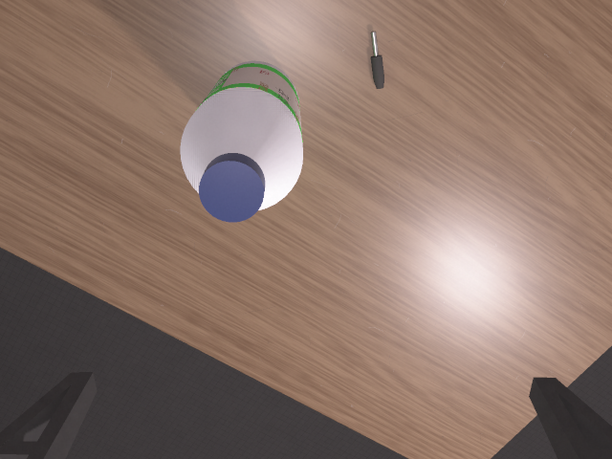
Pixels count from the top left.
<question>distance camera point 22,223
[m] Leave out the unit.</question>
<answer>0.468</answer>
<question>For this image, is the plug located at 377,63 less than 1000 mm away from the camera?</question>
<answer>Yes</answer>
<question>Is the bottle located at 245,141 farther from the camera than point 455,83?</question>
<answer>No</answer>
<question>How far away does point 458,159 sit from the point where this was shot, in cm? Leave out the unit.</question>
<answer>45.5</answer>
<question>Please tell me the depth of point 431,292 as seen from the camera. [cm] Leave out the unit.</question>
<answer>50.6</answer>
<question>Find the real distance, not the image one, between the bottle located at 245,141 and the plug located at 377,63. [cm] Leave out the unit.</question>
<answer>18.4</answer>
